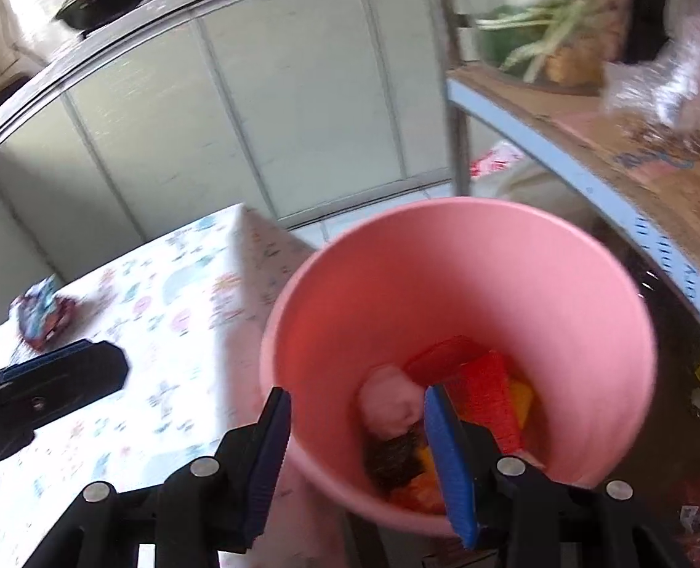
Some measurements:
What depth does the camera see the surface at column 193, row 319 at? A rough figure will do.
26 centimeters
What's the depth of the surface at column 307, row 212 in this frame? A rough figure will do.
112 centimeters
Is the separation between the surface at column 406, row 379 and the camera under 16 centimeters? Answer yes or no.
no
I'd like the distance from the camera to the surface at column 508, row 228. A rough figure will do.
26 centimeters
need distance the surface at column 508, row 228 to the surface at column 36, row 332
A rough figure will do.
42 centimeters
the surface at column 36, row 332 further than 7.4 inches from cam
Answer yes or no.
yes
